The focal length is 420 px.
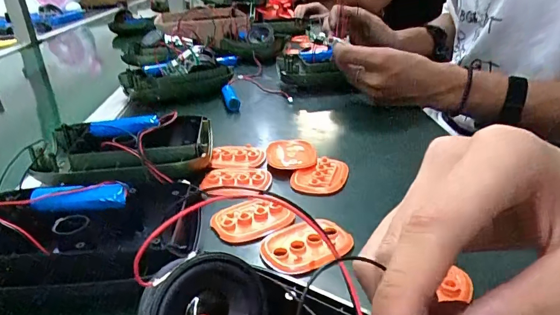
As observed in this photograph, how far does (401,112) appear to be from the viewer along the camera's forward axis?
55.2cm

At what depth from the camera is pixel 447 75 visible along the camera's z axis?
20.22 inches

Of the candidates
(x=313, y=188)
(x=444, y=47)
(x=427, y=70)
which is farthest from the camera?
(x=444, y=47)

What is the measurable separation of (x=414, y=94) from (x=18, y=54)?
110.1cm

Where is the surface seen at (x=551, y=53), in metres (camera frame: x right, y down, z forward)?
(0.331, -0.126, 0.511)

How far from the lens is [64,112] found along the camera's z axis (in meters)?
2.196

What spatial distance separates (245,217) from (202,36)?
2.232 feet

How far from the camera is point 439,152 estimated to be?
163 millimetres

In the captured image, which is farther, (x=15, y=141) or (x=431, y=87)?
(x=15, y=141)

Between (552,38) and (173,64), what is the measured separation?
495 millimetres

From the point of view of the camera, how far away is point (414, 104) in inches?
21.33

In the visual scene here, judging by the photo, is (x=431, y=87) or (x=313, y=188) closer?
(x=313, y=188)

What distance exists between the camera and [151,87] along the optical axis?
59.3 centimetres

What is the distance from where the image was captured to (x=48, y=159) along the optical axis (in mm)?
364

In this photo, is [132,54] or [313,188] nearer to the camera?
[313,188]

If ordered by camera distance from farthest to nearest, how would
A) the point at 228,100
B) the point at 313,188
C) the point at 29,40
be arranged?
the point at 29,40, the point at 228,100, the point at 313,188

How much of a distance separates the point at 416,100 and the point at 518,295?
1.416 feet

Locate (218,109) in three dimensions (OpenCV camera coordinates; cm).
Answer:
(-8.3, -6.5, 56.8)

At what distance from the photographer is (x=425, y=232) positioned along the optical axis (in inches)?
4.90

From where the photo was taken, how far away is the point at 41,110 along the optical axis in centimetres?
123.9

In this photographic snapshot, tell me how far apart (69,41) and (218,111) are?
1.650 m

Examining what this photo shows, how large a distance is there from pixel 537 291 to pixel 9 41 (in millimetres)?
1373

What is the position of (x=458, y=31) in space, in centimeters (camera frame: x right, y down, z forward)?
(30.6, -21.6, 72.0)
